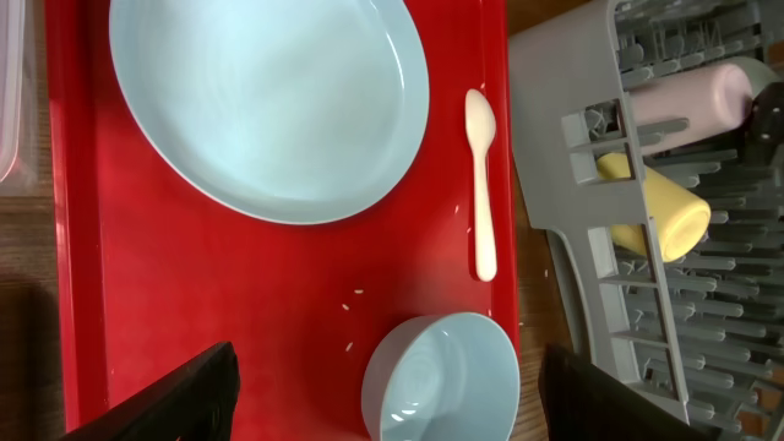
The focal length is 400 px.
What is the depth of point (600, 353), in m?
0.324
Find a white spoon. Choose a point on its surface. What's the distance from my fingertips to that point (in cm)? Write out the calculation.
Where the fingertips would meet: at (388, 362), depth ≈ 9.5 cm
White spoon: at (480, 118), depth ≈ 32.5 cm
Forward = object depth − fingertip depth = 32.5 − 9.5 = 23.0 cm
Right of the fingertips ≈ 7.3 cm
Down from the fingertips ≈ -11.8 cm
Total distance = √(forward² + right² + down²) = √(23.0² + 7.3² + (-11.8)²) = 26.9 cm
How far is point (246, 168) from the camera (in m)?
0.230
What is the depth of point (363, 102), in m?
0.272
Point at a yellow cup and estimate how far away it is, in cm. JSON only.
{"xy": [679, 210], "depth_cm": 31.4}
